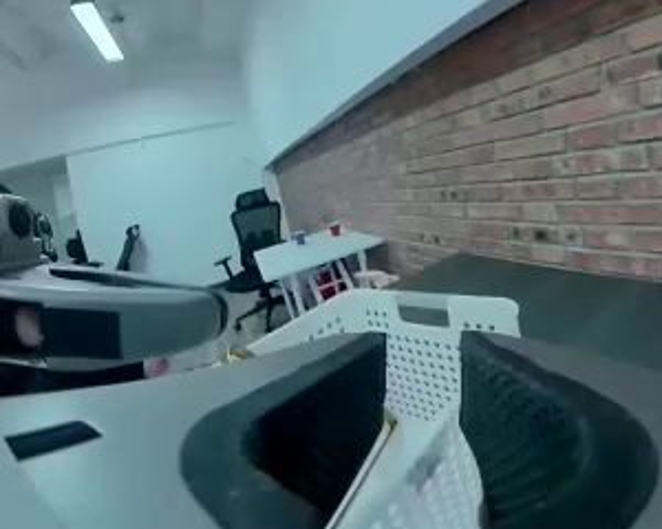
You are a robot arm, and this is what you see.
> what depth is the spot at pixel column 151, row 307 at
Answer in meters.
Close to 0.14 m.
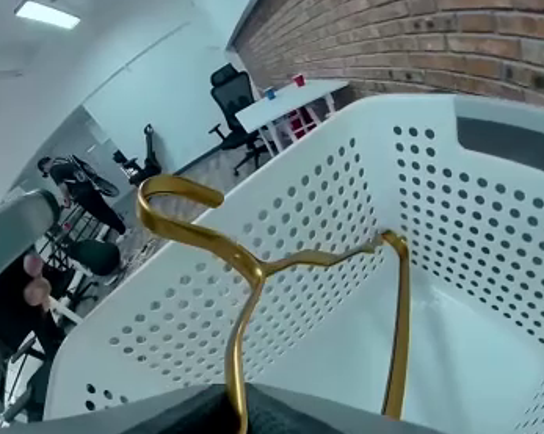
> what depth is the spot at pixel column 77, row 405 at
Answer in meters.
Close to 0.09 m.
